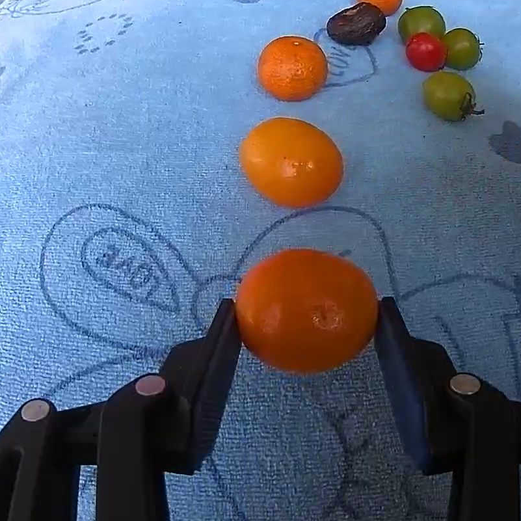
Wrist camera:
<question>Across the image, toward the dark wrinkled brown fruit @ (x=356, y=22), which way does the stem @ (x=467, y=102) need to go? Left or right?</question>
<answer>left</answer>
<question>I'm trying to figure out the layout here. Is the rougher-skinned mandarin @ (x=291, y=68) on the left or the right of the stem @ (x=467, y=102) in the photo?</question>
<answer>left</answer>
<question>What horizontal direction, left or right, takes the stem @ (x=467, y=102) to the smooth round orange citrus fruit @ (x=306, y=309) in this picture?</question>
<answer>left</answer>
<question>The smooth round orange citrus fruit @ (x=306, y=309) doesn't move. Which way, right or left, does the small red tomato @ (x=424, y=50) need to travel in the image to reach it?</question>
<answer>left</answer>
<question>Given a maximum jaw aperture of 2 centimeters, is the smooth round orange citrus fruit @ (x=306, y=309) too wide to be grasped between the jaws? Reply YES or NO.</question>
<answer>YES</answer>
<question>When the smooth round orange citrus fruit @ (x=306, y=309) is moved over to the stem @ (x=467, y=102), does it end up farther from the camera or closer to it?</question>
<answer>farther</answer>
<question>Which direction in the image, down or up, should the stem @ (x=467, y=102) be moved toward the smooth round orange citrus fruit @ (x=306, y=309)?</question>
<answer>down</answer>
